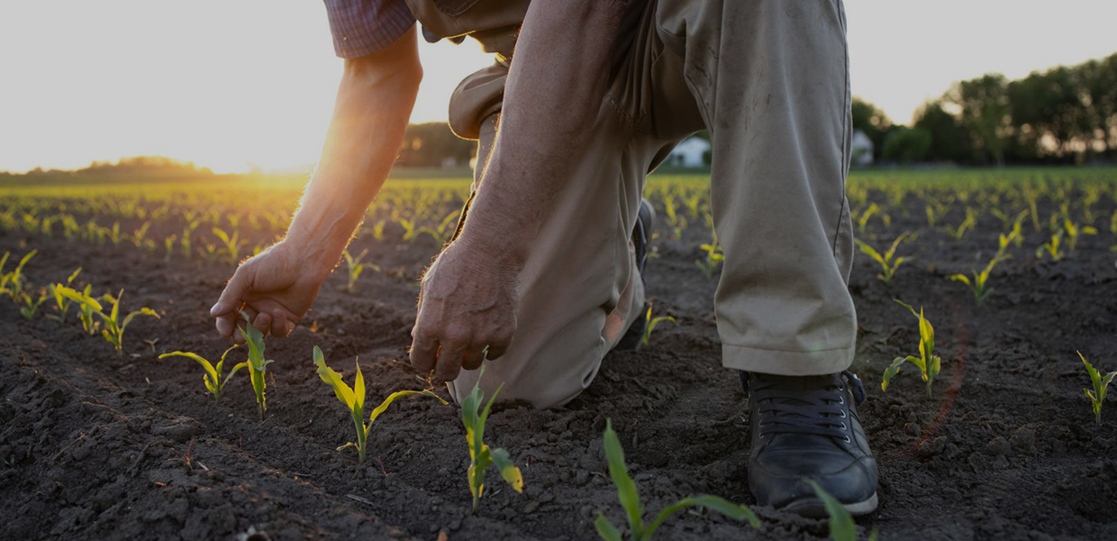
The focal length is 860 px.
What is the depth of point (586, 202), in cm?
157.6
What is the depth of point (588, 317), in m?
1.63
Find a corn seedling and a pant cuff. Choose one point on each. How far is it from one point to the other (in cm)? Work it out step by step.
Corn seedling: pixel (483, 449), depth ≈ 114.1 cm
Pant cuff: pixel (786, 360), depth ≈ 120.8 cm
Difference across the image ≈ 43.6 cm
Depth difference = 120.8 − 114.1 = 6.7 cm
Total distance = √(difference across the image² + depth difference²) = √(43.6² + 6.7²) = 44.1 cm
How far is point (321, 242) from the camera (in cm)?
168.9
